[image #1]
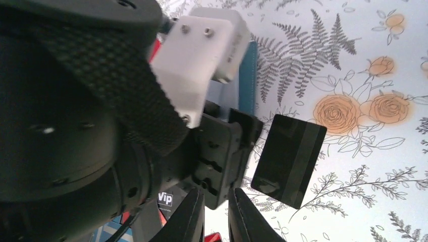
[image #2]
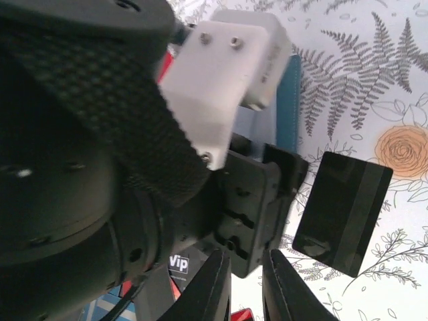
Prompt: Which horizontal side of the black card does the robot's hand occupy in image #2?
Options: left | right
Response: left

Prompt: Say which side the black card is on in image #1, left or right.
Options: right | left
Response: right

